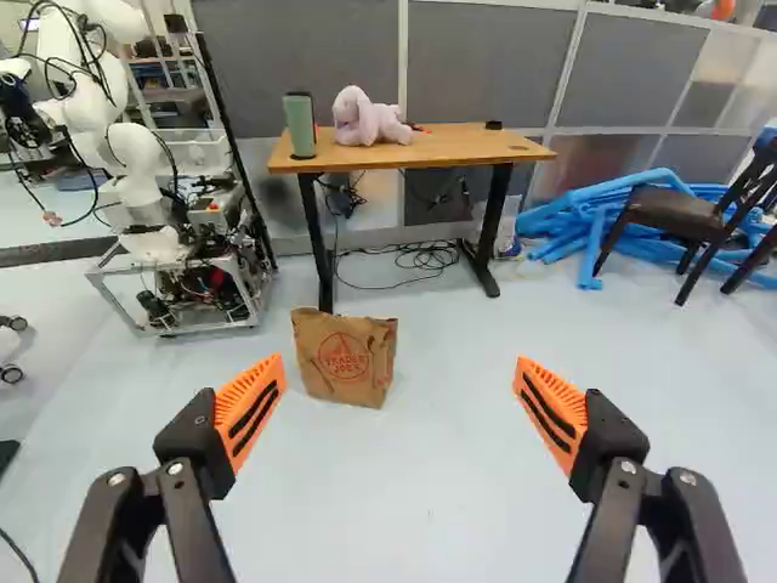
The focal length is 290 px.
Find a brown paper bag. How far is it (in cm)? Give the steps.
Position in the image: (346, 357)
Opposite edges: (297, 353), (393, 364)
Size in the image = √((393 - 297)² + (364 - 353)²) = 97 px
Physical size ≈ 34.0 cm
Depth = focal length · physical size / size in the image = 290 · 34.0 / 97 = 101.6 cm
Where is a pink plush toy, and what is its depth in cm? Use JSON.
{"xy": [369, 119], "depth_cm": 107.5}
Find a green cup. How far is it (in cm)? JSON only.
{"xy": [300, 124], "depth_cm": 98.0}
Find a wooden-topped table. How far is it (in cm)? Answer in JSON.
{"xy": [455, 147], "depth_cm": 113.8}
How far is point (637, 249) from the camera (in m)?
1.838
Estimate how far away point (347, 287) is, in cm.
157.2
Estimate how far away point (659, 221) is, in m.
1.373
